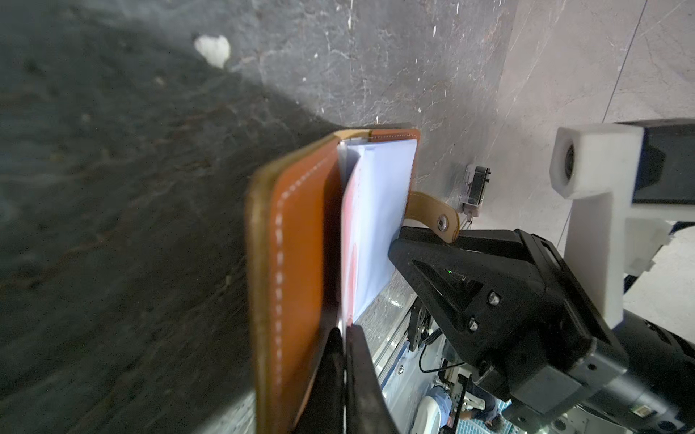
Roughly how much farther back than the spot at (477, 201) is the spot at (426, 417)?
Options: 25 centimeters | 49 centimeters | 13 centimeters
13 centimeters
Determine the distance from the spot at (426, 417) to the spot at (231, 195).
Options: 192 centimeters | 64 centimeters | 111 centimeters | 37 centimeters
64 centimeters
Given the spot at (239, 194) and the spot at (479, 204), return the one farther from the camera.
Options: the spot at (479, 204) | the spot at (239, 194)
the spot at (479, 204)
